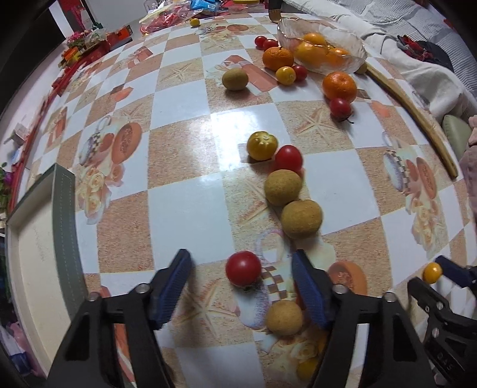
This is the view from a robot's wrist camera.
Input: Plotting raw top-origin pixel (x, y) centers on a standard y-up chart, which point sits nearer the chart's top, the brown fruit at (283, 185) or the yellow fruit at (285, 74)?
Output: the brown fruit
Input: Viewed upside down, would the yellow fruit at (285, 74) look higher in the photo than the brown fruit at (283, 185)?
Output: no
